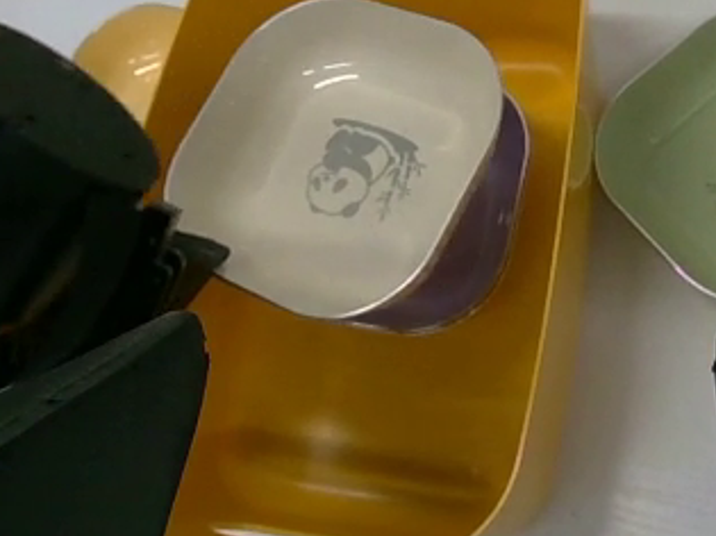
For pixel (373, 355) versus pixel (417, 264), closer to the camera is pixel (417, 264).
Pixel (57, 380) is at a depth of 11.7 cm.
Pixel (89, 48) has a depth from the camera of 59.9 cm.
From the viewpoint of this photo, pixel (117, 176) is 21.8 cm away.
The estimated distance from pixel (117, 176) to pixel (480, 369) is 27.5 cm.
The 3D distance between pixel (57, 380) and pixel (373, 355) comes to 36.9 cm.
The distance from the camera to pixel (480, 369) is 45.5 cm.
The camera sees pixel (585, 498) at a depth of 41.7 cm.
